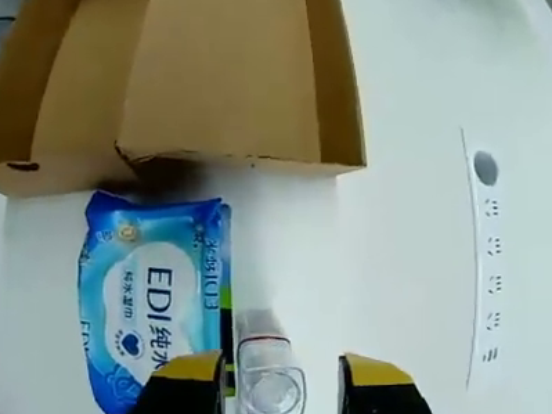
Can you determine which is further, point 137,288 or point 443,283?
point 443,283

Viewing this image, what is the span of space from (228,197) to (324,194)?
0.078 metres

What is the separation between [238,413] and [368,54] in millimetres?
369

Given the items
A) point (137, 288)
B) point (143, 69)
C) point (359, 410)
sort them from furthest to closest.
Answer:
point (137, 288) → point (143, 69) → point (359, 410)

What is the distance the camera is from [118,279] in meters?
0.181

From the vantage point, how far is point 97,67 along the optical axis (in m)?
0.234

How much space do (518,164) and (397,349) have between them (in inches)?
10.93

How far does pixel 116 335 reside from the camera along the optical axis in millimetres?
174

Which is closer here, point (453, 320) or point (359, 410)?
point (359, 410)

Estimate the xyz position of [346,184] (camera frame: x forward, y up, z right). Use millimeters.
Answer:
(244, 19, 60)

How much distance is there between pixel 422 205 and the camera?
250 mm

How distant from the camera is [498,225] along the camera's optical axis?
260mm

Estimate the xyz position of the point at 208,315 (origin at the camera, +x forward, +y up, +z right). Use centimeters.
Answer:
(18.1, -7.1, -4.5)

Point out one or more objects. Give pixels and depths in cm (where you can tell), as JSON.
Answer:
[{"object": "blue wipes pack", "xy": [152, 298], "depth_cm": 18.0}, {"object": "clear bottle", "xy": [270, 375]}]

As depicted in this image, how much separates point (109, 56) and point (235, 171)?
18.8 centimetres

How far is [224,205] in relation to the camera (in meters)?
0.221

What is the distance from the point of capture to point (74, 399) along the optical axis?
185 millimetres

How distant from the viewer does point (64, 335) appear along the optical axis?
19.6 centimetres
